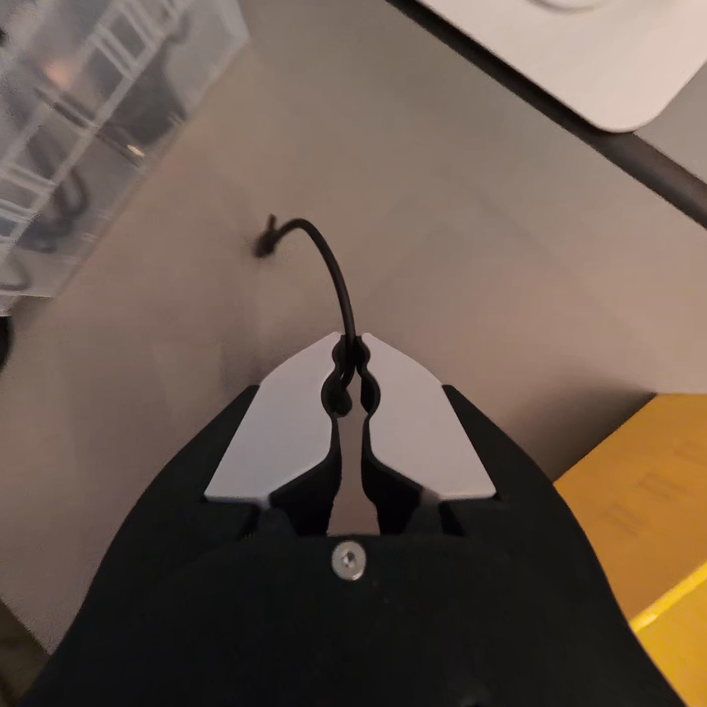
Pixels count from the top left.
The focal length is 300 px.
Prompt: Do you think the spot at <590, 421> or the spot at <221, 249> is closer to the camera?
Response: the spot at <590, 421>

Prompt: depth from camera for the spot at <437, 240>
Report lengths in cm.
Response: 21.6 centimeters

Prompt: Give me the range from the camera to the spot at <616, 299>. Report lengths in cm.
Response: 20.2 centimeters

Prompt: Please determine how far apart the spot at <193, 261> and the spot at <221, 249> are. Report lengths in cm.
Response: 2.6 centimeters

